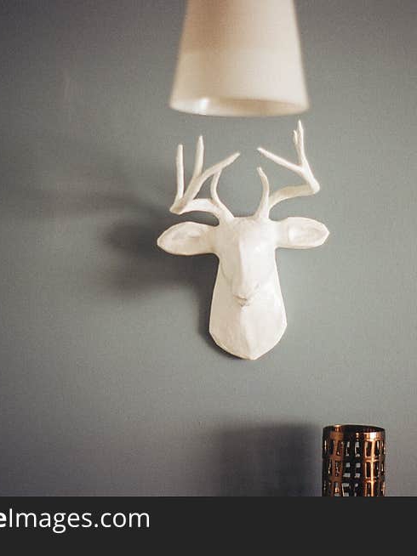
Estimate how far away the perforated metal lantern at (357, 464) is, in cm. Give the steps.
Endpoints: (353, 424), (353, 496)
Physical span ≈ 21.9 cm
Span in pixels = 496 - 424 = 72 px
Focal length ≈ 890 px
Distance from the camera = focal length * physical span / span in pixels = 890 * 21.9 / 72 = 270.7 cm
